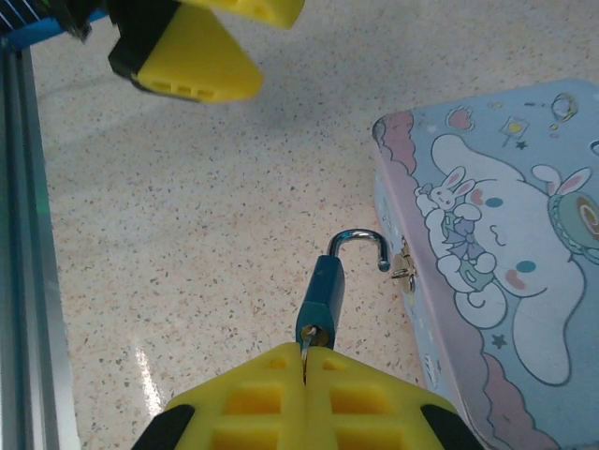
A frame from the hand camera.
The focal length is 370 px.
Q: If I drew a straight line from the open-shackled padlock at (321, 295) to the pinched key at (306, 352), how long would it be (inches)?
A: 0.9 inches
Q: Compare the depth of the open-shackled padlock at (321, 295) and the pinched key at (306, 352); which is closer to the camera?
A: The pinched key
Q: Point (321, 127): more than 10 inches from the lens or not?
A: Yep
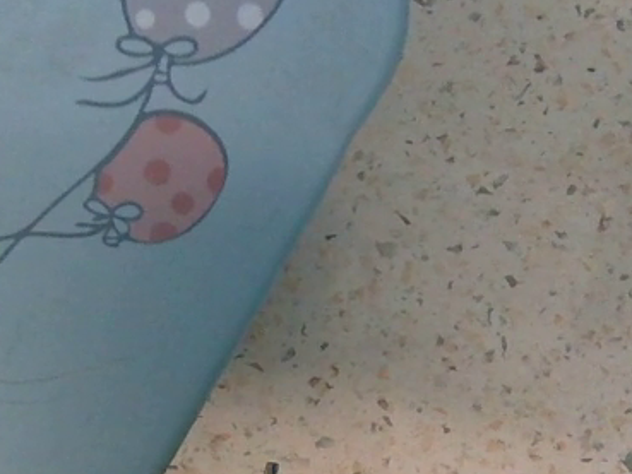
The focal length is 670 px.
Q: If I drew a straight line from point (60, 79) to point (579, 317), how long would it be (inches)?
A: 4.7 inches
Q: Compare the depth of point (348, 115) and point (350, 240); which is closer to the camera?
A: Point (348, 115)
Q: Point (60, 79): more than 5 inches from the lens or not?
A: Nope
